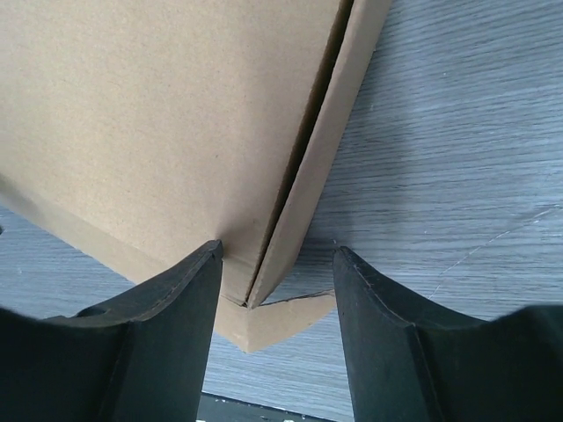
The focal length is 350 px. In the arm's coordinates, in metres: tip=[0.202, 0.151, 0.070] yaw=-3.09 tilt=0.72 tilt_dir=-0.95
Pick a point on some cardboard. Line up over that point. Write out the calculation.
Cardboard: at (167, 127)
Spot straight below the gripper: (276, 252)
Error right in the image: about -0.045 m
Error up in the image: about 0.052 m
Image right, in the arm's axes = (cos(yaw), sin(yaw)) = (cos(-3.09), sin(-3.09)) = (-0.999, -0.052)
Image up, in the arm's axes = (-sin(yaw), cos(yaw)) = (0.052, -0.999)
Move = error right * image right + error up * image up = -0.045 * (-0.999, -0.052) + 0.052 * (0.052, -0.999) = (0.048, -0.050) m
Goal = tip + move = (0.202, 0.151) + (0.048, -0.050) = (0.250, 0.101) m
Distance to move = sqrt(0.048^2 + (-0.050)^2) = 0.069 m
Lined up already (within 0.02 m)? 0.069 >= 0.02, so no
